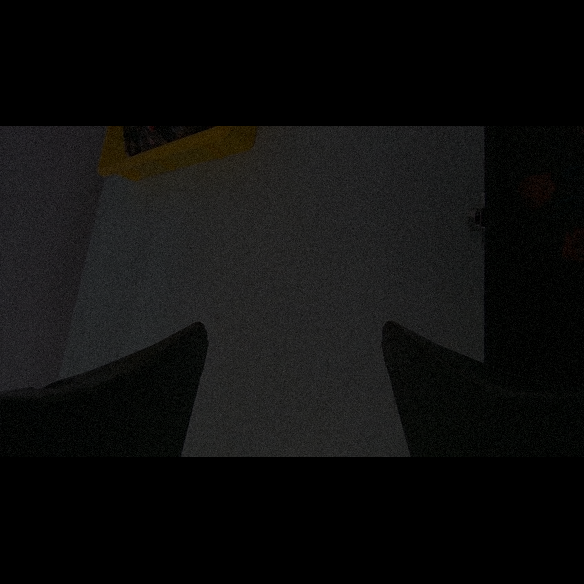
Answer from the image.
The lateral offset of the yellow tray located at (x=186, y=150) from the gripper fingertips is 15.6 cm left.
